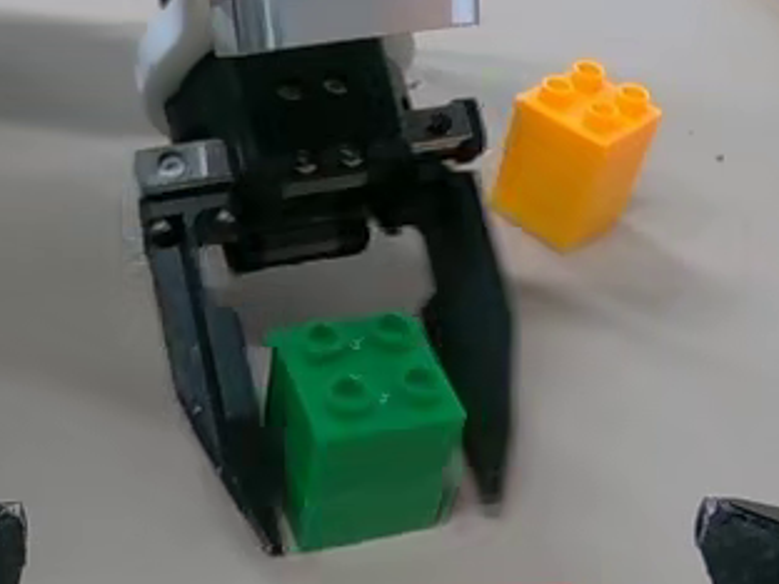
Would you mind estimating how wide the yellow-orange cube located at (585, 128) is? 4 centimetres
